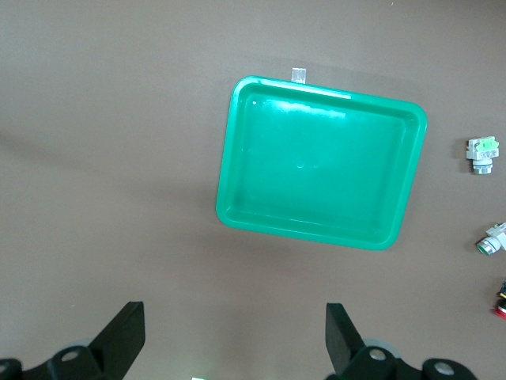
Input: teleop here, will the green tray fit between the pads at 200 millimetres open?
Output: no
